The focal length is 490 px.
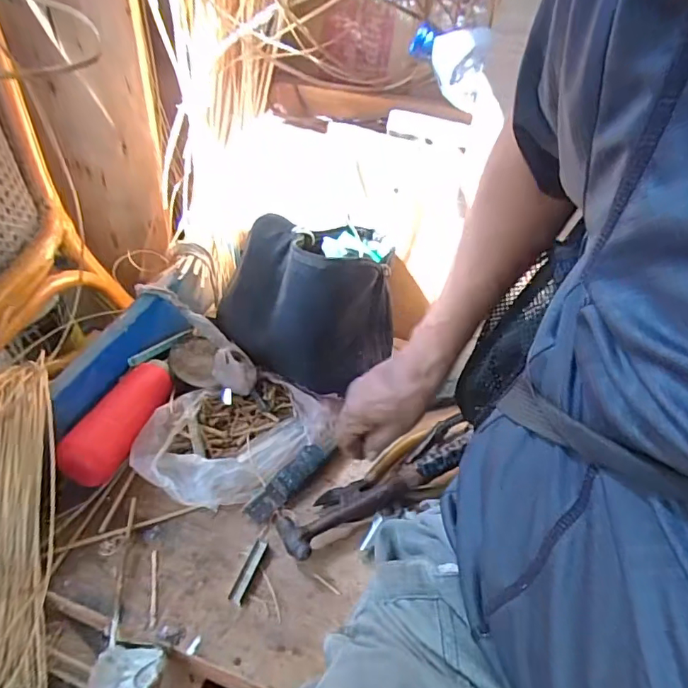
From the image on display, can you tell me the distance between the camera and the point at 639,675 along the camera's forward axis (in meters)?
0.182

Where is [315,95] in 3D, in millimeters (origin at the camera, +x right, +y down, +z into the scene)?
(-37, -323, 640)

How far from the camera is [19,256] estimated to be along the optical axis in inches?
21.14

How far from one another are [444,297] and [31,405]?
37.3 centimetres

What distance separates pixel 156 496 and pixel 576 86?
46.9cm

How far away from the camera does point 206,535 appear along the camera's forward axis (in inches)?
18.02

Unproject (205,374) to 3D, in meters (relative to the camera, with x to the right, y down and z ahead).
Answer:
(-0.164, 0.036, 0.583)

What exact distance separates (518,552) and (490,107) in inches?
18.48

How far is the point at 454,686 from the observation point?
10.05 inches

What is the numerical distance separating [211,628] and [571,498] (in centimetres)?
31.8

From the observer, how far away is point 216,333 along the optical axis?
22.92 inches

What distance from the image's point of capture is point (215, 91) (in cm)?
63.9

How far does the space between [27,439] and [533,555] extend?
41.0cm

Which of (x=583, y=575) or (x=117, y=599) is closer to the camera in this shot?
(x=583, y=575)

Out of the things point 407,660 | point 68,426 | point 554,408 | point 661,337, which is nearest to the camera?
point 661,337

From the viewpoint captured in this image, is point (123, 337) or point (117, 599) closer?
point (117, 599)

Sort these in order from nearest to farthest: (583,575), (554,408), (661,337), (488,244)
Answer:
(661,337) < (583,575) < (554,408) < (488,244)

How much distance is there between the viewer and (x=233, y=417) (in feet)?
1.765

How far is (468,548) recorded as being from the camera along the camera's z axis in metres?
0.282

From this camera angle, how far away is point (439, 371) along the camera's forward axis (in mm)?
415

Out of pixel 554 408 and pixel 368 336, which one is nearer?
pixel 554 408

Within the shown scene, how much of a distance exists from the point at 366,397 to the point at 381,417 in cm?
2.2

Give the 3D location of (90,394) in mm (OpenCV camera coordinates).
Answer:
(-256, 51, 500)
